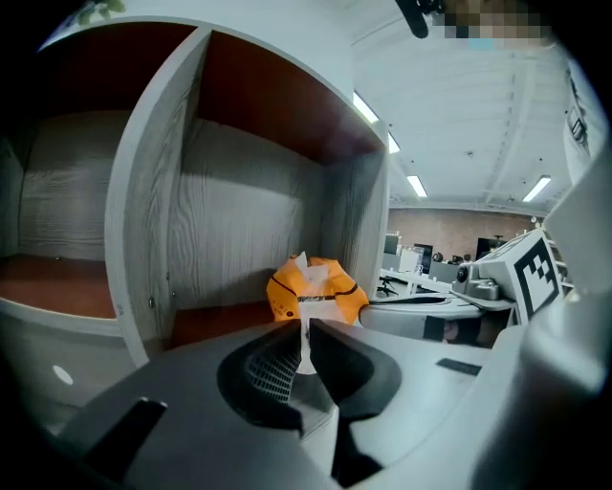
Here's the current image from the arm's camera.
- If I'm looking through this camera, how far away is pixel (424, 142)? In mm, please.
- about 1581 mm
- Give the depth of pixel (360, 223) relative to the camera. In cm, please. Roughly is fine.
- about 22 cm
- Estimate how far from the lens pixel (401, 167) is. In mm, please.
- about 2500 mm
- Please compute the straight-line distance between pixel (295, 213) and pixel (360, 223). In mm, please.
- about 113 mm
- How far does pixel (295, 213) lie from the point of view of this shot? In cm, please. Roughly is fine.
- about 25 cm
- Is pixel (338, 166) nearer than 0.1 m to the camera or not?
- no
